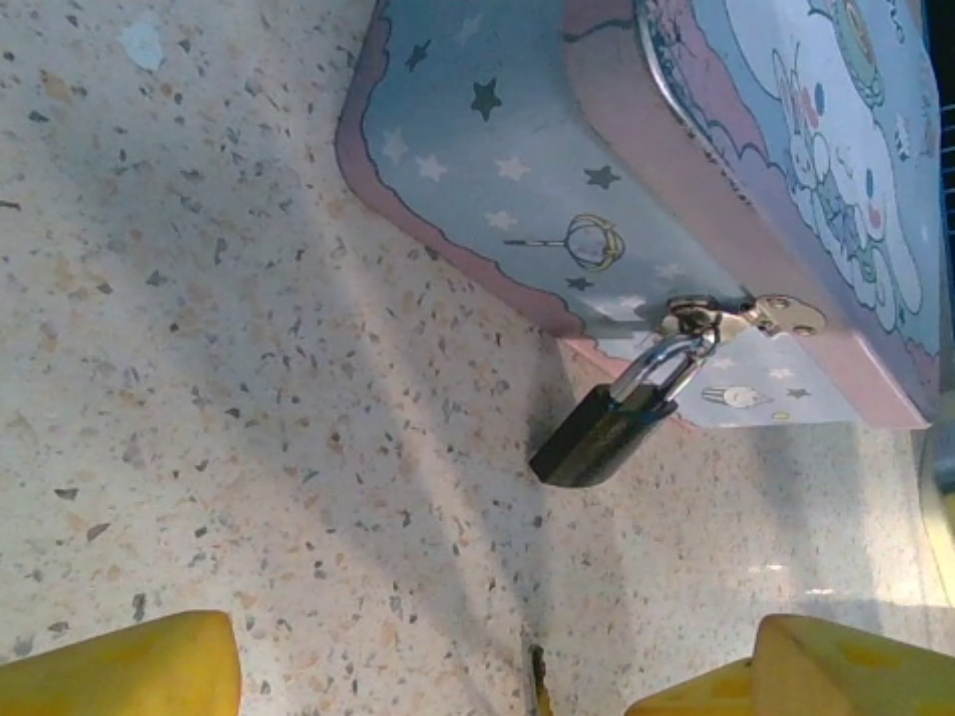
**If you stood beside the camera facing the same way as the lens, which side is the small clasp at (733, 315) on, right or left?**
right

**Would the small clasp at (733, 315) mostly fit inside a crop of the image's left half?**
no

